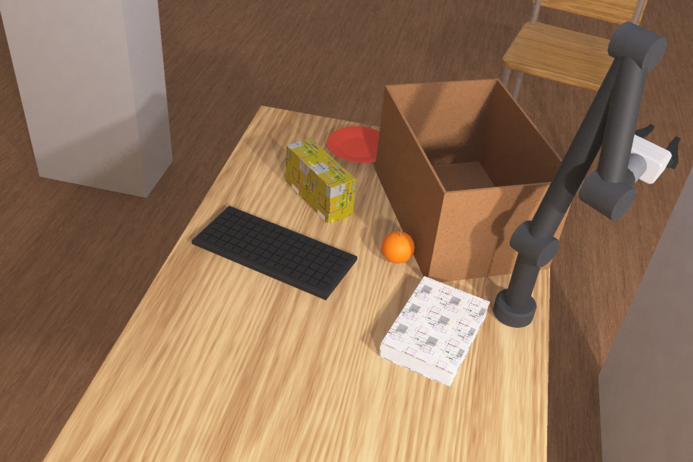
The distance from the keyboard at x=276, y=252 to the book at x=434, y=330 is 0.36 metres.
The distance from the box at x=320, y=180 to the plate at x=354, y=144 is 0.29 metres.
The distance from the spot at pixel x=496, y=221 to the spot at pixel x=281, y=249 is 0.42 metres.
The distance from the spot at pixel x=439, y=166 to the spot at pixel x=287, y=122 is 0.40 metres.
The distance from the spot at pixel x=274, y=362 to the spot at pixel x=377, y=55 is 2.73 metres.
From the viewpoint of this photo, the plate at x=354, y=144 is 1.80 metres away.
